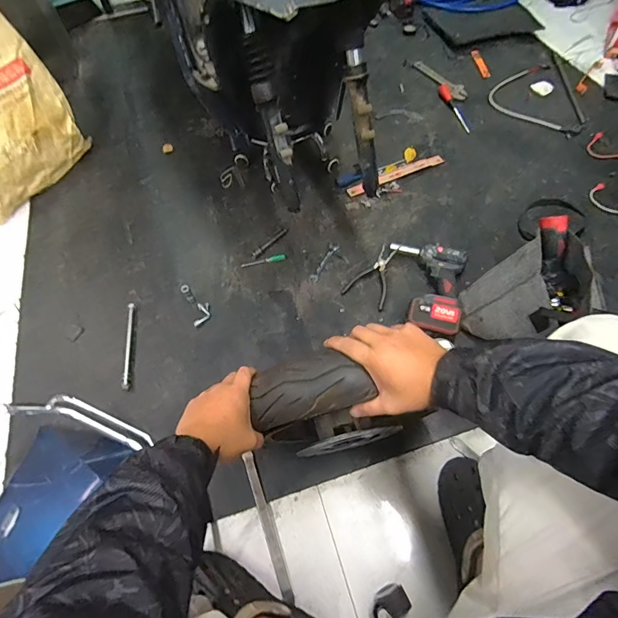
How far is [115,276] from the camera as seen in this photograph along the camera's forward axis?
108.0 cm

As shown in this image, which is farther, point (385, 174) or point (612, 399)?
point (385, 174)

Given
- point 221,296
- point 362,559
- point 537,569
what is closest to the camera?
point 537,569

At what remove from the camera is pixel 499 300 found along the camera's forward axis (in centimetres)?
80.8

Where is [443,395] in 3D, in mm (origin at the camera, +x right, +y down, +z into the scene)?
(149, 96, 437)

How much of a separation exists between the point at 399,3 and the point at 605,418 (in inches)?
73.26

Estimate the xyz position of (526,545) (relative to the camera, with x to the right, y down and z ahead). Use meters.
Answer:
(0.232, 0.252, 0.422)

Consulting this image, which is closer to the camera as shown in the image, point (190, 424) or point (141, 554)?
point (141, 554)

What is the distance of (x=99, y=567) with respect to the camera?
0.27 m

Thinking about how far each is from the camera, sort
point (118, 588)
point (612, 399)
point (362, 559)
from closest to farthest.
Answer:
point (118, 588)
point (612, 399)
point (362, 559)

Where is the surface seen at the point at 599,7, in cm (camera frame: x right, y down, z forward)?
(115.7, -120.1, 157.2)

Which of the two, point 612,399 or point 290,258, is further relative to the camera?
point 290,258

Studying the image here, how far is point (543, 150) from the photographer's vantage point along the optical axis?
1.23 m

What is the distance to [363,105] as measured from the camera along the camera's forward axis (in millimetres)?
774

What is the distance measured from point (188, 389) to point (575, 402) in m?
0.77

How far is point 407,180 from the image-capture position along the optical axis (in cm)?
120.1

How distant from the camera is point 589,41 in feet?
4.96

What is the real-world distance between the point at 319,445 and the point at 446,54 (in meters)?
1.57

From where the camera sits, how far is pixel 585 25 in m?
1.55

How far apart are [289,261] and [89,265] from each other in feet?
1.81

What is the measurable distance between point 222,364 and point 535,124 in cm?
123.4

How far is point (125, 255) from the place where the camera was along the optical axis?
1122mm

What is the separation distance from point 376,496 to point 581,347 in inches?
20.48
